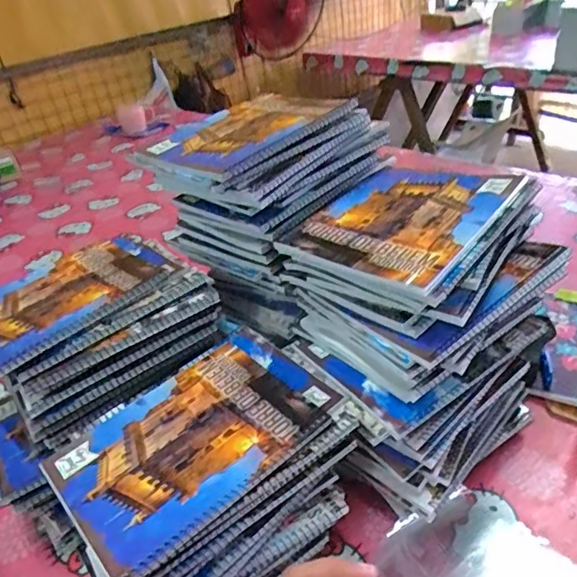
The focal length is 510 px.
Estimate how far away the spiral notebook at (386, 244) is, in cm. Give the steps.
Opposite edges: (274, 246), (528, 179)
Actual size ≈ 23.7 cm
Size in pixels = √((528 - 274)² + (246 - 179)²) = 263 px
Depth = focal length × actual size / size in pixels = 510 × 23.7 / 263 = 46.0 cm
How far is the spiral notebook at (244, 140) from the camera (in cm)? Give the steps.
Opposite edges: (153, 170), (341, 100)
Actual size ≈ 21.6 cm
Size in pixels = √((341 - 153)² + (170 - 100)²) = 201 px
Depth = focal length × actual size / size in pixels = 510 × 21.6 / 201 = 54.8 cm
